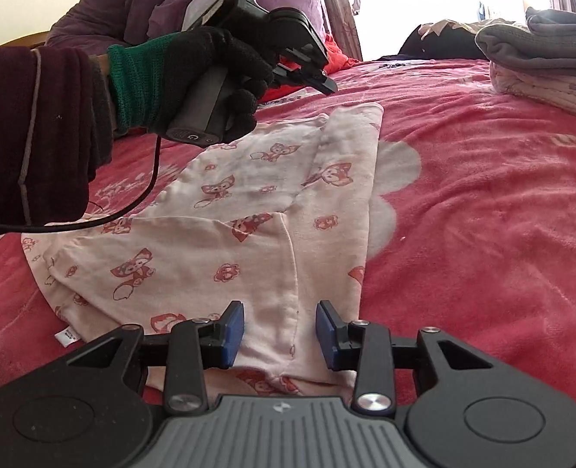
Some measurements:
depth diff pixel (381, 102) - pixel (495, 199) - 0.23 m
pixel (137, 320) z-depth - 0.18 m
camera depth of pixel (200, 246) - 0.23 m
